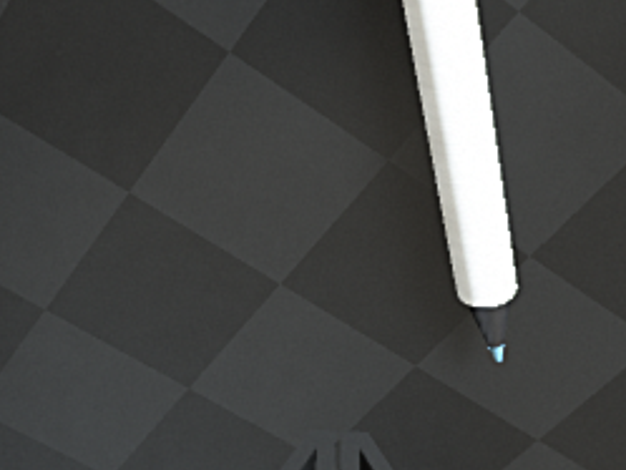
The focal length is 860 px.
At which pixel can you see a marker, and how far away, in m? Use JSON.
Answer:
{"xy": [453, 91], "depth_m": 0.188}

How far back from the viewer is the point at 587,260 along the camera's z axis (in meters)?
0.228

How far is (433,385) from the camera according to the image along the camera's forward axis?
0.253m

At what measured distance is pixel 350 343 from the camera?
9.69 inches

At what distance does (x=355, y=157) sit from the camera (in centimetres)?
21.4

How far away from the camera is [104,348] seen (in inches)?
9.87

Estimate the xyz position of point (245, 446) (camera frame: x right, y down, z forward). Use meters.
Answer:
(-0.021, 0.065, 0.270)

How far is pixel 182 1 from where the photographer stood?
0.639 ft

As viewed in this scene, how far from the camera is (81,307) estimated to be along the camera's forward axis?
24.3cm

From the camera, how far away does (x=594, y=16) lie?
0.193 metres
